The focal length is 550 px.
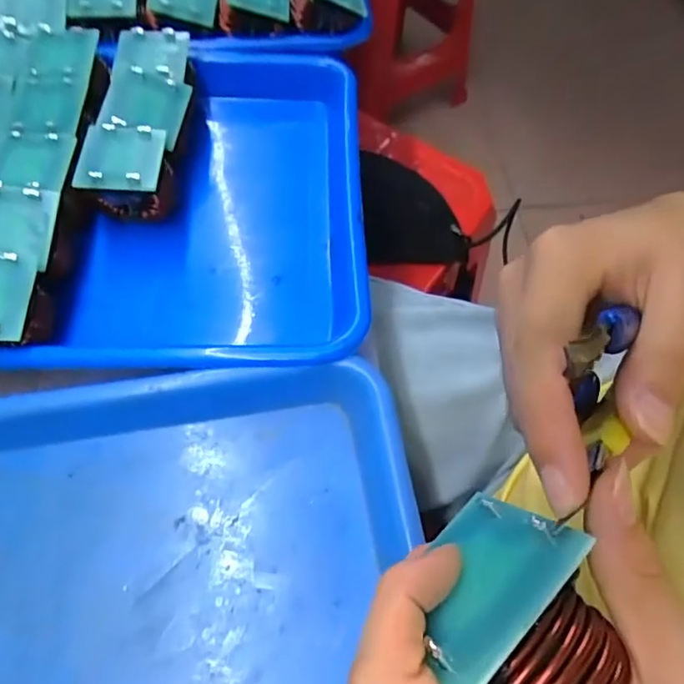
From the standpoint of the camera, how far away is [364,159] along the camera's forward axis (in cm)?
66.2

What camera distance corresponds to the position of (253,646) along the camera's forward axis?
0.237 metres

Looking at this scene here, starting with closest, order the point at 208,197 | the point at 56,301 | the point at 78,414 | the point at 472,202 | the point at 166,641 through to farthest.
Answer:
the point at 166,641, the point at 78,414, the point at 56,301, the point at 208,197, the point at 472,202

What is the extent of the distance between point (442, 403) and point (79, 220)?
0.843 feet

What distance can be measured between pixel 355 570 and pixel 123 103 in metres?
0.293

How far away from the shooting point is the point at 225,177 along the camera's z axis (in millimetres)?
396

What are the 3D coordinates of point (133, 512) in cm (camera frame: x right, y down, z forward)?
(-10.0, 8.2, 26.3)

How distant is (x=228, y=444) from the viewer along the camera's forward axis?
0.916ft

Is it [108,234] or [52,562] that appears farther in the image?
[108,234]

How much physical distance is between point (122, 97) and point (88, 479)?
0.224 meters

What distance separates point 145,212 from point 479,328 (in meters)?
0.241

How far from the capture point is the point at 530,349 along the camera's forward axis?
14.5cm

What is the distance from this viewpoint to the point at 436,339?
0.392m

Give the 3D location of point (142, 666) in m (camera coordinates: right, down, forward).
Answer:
(-0.085, 0.138, 0.233)

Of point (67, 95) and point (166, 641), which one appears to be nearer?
point (166, 641)

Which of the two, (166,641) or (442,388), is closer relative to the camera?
(166,641)

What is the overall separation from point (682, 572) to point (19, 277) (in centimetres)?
31.6

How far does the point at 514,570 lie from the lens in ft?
0.427

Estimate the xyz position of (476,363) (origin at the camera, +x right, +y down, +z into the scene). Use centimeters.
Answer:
(9.5, 1.5, 38.8)

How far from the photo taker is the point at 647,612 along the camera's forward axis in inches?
4.81

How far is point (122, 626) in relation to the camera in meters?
0.240

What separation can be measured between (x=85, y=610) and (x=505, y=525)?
7.81 inches

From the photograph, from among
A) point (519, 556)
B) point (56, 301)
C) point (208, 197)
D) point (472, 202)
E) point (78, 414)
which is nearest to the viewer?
point (519, 556)
